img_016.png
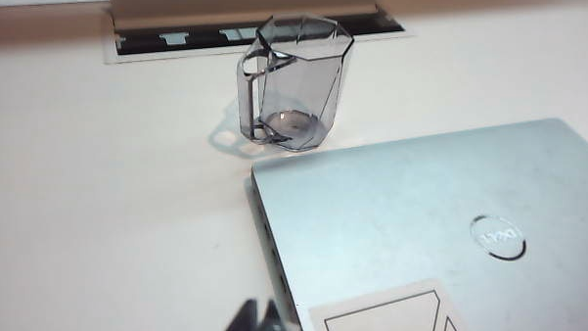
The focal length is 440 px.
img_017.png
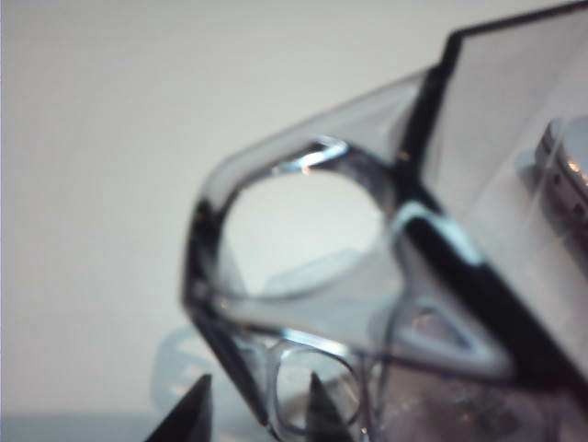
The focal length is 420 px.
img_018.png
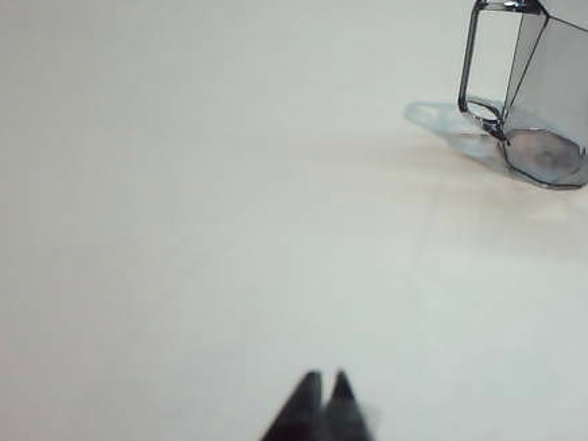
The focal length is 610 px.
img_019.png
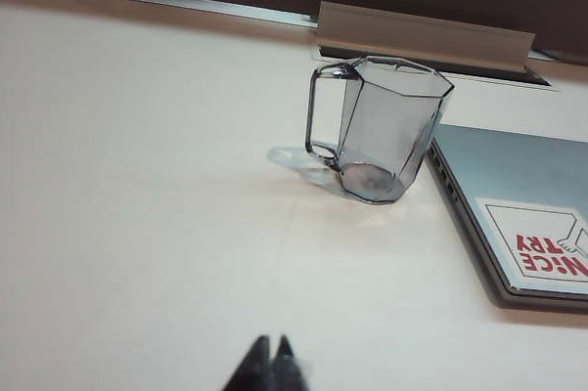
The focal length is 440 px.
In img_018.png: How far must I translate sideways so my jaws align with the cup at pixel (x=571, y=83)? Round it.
Probably 10 cm right.
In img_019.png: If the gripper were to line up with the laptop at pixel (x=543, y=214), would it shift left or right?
Right, that's it.
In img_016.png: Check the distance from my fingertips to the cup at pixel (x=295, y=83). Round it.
It measures 27 cm.
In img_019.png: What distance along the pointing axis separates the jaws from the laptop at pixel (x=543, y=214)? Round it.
Around 24 cm to go.
